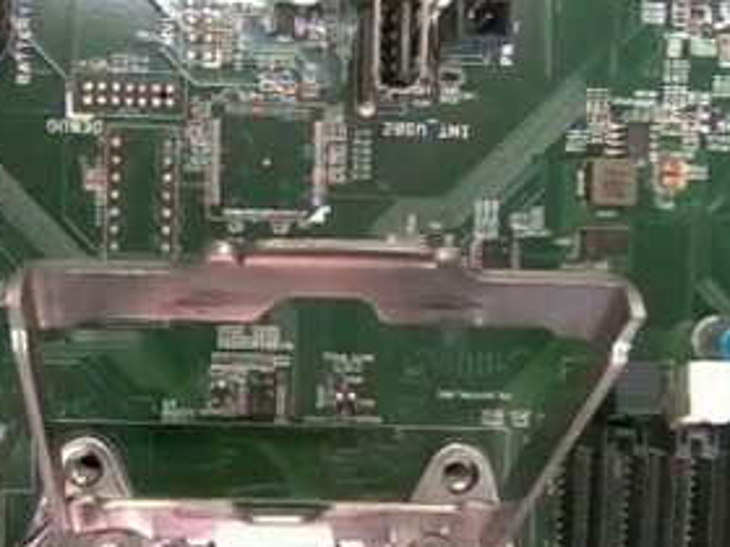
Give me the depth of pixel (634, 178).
Depth: 16.4cm.
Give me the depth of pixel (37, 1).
About 15.1cm from the camera.
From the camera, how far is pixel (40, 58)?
15.1cm from the camera.
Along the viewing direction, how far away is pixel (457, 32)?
Maybe 16.1cm.
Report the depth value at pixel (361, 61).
The depth is 15.9cm.
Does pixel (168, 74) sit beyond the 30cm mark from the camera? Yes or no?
no
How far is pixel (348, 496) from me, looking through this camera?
Close to 15.7cm.
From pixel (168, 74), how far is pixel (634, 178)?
Estimated: 7.2cm.
